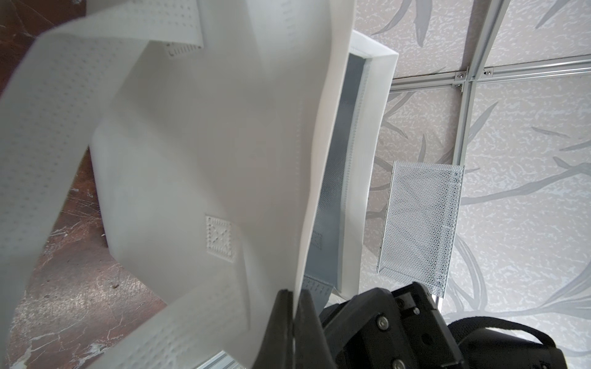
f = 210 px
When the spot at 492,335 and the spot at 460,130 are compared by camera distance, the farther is the spot at 460,130.
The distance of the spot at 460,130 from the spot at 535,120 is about 16.6 centimeters.
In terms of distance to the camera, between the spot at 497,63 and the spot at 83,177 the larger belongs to the spot at 497,63.
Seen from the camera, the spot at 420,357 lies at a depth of 12.8 centimeters.
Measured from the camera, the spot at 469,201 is 64.4 centimeters away.
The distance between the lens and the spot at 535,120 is 57.7 centimeters.
